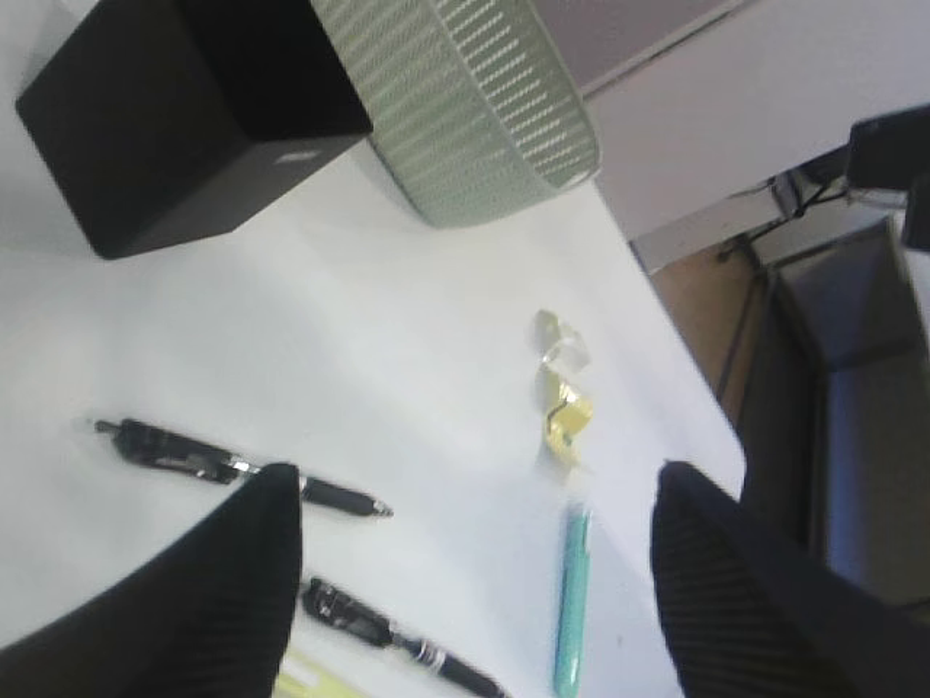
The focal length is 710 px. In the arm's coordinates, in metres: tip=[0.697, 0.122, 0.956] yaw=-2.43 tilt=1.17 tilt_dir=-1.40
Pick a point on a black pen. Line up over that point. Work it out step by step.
Black pen: at (150, 447)
Going straight down, the gripper lands at: (5, 623)
Gap right in the image: about 0.029 m
Gap up in the image: about 0.065 m
Image right, in the arm's axes = (cos(yaw), sin(yaw)) = (cos(-2.43), sin(-2.43)) = (-0.757, -0.653)
Image up, in the arm's axes = (-sin(yaw), cos(yaw)) = (0.653, -0.757)
Move = gap right * image right + gap up * image up = 0.029 * (-0.757, -0.653) + 0.065 * (0.653, -0.757) = (0.020, -0.068) m
Target = tip + move = (0.697, 0.122) + (0.020, -0.068) = (0.717, 0.054) m
Length of the move = sqrt(0.020^2 + (-0.068)^2) = 0.071 m
Lined up to begin with (within 0.02 m)? 0.071 >= 0.02, so no
